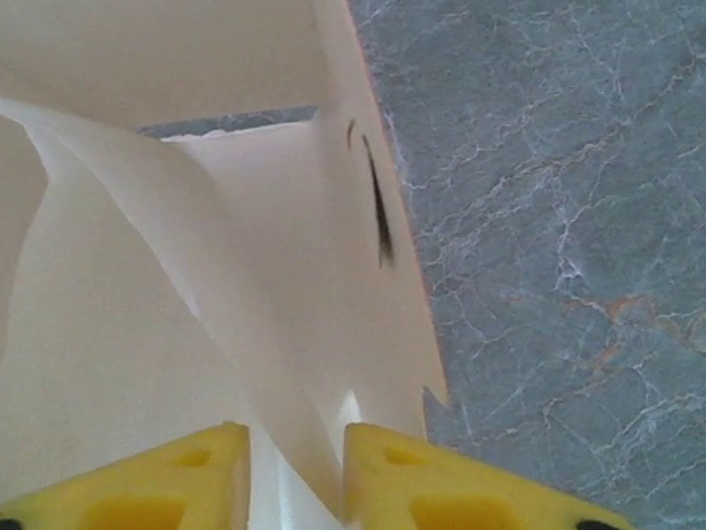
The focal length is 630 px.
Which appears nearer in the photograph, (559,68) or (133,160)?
(133,160)

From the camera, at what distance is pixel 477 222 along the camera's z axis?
198mm

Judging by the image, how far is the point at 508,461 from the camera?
0.659ft

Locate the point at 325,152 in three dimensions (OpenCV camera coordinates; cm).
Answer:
(-0.8, -3.2, 17.7)

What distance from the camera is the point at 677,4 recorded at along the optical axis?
21.4 cm

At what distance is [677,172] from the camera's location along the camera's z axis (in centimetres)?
21.4

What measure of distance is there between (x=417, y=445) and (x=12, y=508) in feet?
0.159

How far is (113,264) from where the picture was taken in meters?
0.175

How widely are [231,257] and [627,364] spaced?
0.425 ft

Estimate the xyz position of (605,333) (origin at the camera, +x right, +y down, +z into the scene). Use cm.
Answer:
(7.9, 2.1, 20.8)

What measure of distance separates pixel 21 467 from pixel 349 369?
0.310 feet

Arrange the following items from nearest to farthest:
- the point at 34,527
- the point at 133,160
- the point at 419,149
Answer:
the point at 34,527, the point at 133,160, the point at 419,149

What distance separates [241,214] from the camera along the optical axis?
176 mm

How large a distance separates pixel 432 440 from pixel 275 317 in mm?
60

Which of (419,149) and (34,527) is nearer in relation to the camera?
(34,527)

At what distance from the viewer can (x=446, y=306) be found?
19.6cm

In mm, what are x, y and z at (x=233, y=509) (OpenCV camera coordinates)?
(-13, 27, 72)

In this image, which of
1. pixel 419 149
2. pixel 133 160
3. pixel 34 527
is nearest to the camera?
pixel 34 527

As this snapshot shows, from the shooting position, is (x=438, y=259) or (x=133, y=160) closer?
(x=133, y=160)

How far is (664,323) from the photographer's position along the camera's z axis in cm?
21.3

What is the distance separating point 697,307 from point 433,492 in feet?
0.575

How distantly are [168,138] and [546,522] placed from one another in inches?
5.56

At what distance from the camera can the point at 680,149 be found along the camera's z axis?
214mm
